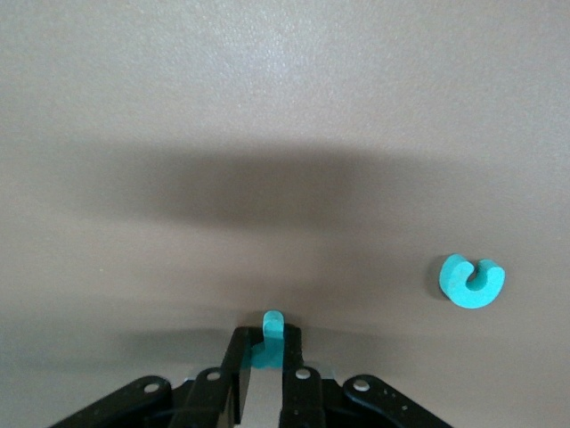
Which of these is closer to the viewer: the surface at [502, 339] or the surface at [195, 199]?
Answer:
surface at [195, 199]
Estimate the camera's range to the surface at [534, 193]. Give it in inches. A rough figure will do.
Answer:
6
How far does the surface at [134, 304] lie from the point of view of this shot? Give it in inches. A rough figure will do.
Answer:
6
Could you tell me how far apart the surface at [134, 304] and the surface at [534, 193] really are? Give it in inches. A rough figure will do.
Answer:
7
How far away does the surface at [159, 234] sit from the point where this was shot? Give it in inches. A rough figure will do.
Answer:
6
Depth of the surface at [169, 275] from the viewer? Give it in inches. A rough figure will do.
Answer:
6
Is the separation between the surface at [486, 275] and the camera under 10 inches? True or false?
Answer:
true
